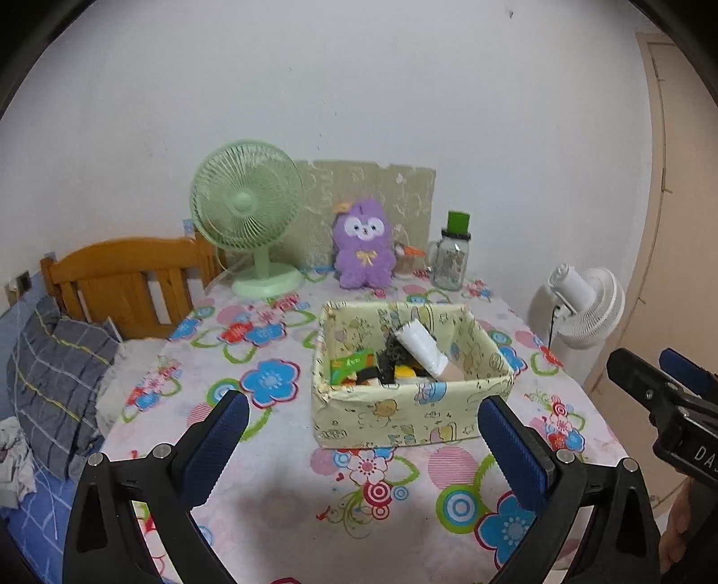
How far does the camera sit from the green lid at (458, 222)? Report lengths in centimetres.
Answer:
about 57.6 cm
Please tell me the depth of the green packet at (352, 362) as seen from the camera. Report lengths in centimetres.
Answer:
about 29.6 cm
Please tell me the depth of the spot at pixel (194, 361) as seen from the camera. Report lengths in centimetres.
Answer:
about 37.3 cm
Determine whether the flower-print tablecloth at (278, 503) is positioned at a distance of less than 50 cm from the camera. Write 1 for yes and 0 for no.
Answer:
1
Estimate how far from the lens the yellow bow at (366, 257) is. Report lengths in centimetres.
Answer:
about 60.1 cm
Distance from the green packet at (352, 362) to the flower-print tablecloth at (278, 503)? Report lengths in centimetres.
Answer:
about 17.0 cm
Is the mint-green desk fan at (247, 211) less than 20 cm from the camera? Write 1 for yes and 0 for no.
Answer:
0
